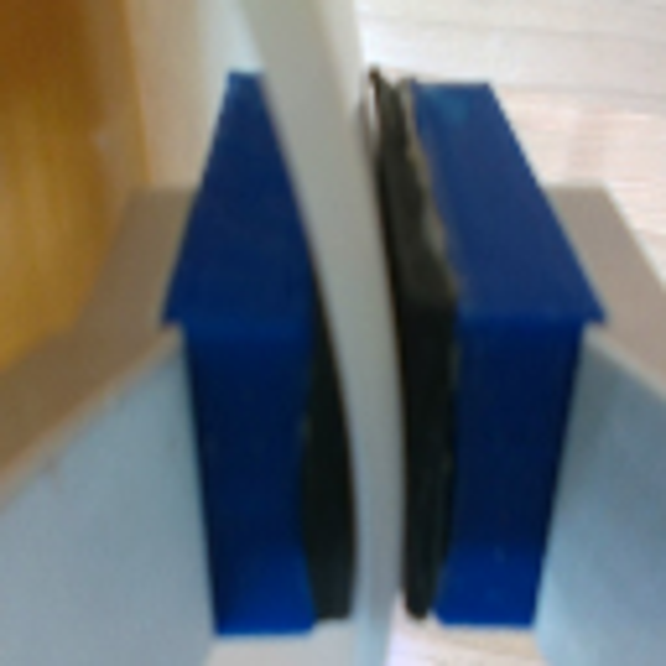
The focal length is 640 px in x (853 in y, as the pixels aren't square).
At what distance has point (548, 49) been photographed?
241 mm

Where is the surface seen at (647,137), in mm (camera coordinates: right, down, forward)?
(122, -56, 251)

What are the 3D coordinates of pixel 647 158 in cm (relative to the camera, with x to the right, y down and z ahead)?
(12.3, -5.1, 25.5)

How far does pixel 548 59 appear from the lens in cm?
24.2

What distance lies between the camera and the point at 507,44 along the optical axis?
0.241 m

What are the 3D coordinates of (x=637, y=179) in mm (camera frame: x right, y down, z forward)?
(121, -45, 259)

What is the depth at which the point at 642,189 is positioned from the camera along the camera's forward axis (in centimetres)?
26.0

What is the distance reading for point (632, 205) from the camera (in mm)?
264

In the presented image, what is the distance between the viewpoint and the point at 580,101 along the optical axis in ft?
0.813

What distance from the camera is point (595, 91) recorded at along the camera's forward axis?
24.5 cm

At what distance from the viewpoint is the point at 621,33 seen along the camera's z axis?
23.6 centimetres

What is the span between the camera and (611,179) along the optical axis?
260 millimetres
